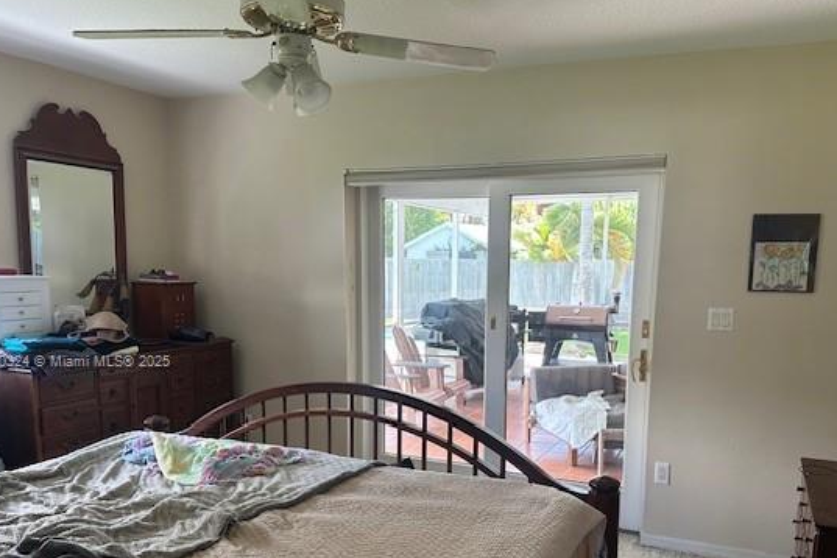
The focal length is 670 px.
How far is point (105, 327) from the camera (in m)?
3.721
